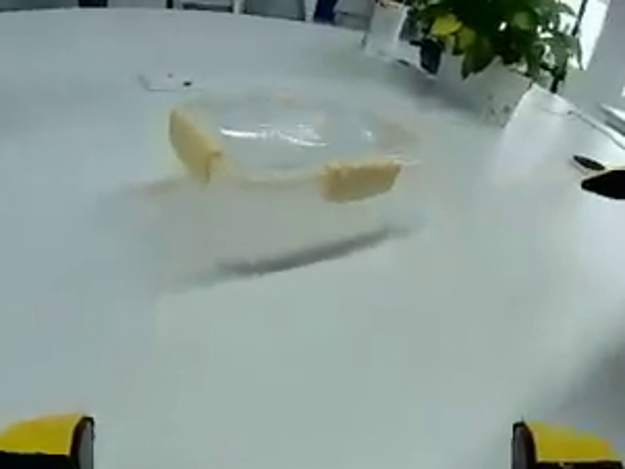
What depth does the camera see the yellow-latched container at (273, 152) at? Roughly is fine. Tell me briefly.
Depth: 263 mm.
What depth does the camera see the surface at (229, 447) at? Roughly is fine. Tell me briefly.
Depth: 178 mm.
What depth does the camera see the surface at (219, 382) at? Roughly is fine. Tell me briefly.
Depth: 205 mm.
What depth does the camera see the surface at (131, 106) at? Roughly is fine. Tell me briefly.
Depth: 433 mm.
What depth does the camera see the surface at (32, 204) at? Roughly is fine. Tell me briefly.
Depth: 267 mm.
